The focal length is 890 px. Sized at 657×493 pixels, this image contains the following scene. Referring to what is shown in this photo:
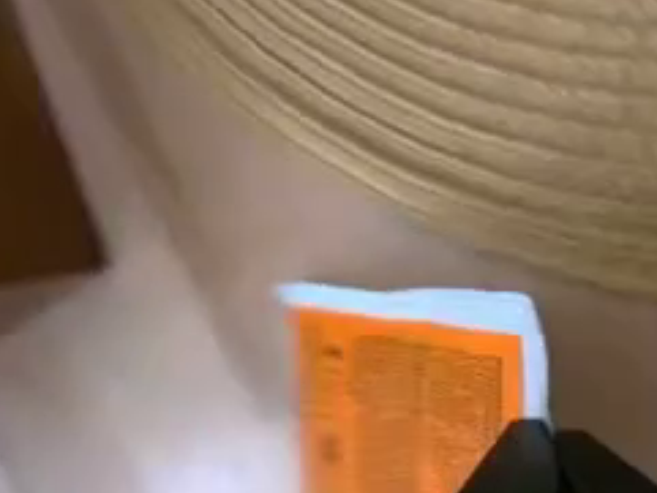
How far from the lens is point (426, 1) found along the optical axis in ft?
0.48

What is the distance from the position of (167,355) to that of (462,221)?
83mm

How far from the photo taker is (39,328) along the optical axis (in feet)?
0.75

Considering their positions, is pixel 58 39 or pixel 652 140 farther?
pixel 58 39

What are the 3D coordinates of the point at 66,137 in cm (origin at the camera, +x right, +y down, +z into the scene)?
(-5.7, -2.4, 21.1)

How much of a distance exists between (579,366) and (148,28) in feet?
0.36

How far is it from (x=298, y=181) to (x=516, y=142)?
47 millimetres

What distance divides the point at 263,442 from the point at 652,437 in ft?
0.28

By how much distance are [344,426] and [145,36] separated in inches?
3.53

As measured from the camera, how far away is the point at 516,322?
130mm

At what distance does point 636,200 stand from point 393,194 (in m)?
0.04

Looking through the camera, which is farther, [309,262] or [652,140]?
[309,262]

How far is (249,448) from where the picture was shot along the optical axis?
0.19m

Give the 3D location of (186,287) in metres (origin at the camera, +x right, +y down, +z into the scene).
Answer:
(-0.029, 0.009, 0.193)

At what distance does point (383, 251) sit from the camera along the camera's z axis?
0.16 metres

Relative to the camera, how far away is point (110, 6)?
0.642 feet

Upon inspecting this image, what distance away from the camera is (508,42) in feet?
0.45

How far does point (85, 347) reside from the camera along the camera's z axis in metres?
0.22

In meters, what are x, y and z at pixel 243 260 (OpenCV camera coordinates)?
(-0.016, 0.003, 0.181)

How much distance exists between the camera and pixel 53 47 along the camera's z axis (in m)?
0.21

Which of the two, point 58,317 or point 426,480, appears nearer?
point 426,480
